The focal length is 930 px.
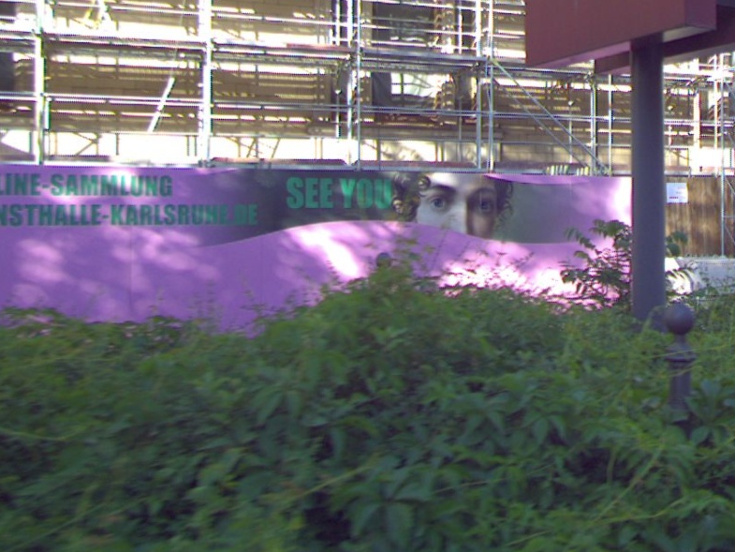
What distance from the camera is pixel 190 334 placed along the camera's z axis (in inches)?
444

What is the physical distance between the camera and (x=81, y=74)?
17745mm

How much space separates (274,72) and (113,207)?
8.20 metres

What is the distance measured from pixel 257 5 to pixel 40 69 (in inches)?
175

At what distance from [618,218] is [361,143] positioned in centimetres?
707

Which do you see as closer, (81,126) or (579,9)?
(579,9)

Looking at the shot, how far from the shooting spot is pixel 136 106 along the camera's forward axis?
1798 cm

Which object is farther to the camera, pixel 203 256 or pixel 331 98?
pixel 331 98

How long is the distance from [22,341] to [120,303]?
102cm

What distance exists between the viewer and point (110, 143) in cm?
1793

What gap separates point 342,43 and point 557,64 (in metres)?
11.5

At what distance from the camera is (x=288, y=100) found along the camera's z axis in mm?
15966

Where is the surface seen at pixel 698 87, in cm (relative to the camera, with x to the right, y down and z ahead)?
(696, -378, 1862)

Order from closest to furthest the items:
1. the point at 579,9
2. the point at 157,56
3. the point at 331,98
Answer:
1. the point at 579,9
2. the point at 157,56
3. the point at 331,98

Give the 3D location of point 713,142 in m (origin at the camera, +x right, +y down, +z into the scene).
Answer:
(7.32, -2.66, 18.70)

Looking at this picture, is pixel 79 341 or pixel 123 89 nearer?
pixel 79 341

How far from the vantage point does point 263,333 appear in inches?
455

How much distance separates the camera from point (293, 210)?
11.6 metres

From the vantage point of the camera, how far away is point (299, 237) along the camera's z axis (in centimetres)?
1157

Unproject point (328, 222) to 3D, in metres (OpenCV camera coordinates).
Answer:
(-0.45, -0.64, 11.68)

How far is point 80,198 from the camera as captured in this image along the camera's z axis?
35.6ft

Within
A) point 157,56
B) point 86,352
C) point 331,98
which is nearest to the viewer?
point 86,352

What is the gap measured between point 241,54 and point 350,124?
95.6 inches
